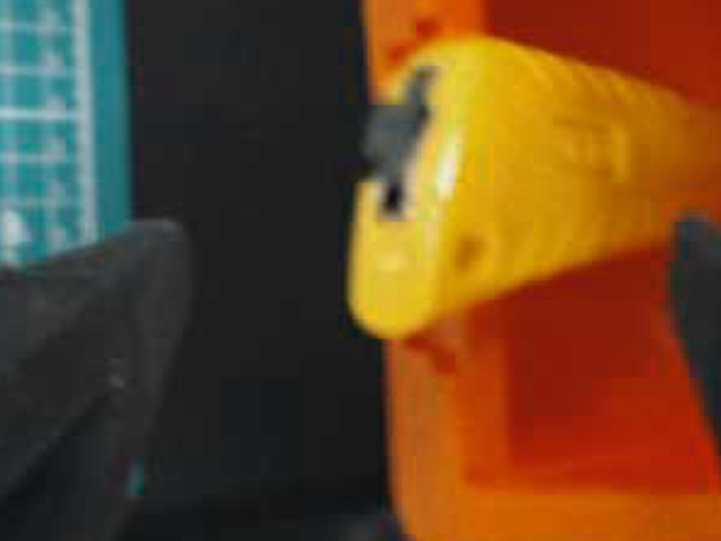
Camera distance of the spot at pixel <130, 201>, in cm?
36.9
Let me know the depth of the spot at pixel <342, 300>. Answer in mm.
409
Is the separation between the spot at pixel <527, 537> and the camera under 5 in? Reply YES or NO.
NO
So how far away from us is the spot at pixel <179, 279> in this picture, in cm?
15.7
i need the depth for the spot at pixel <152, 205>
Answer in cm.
37.3
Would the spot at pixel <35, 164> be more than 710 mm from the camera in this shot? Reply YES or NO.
NO
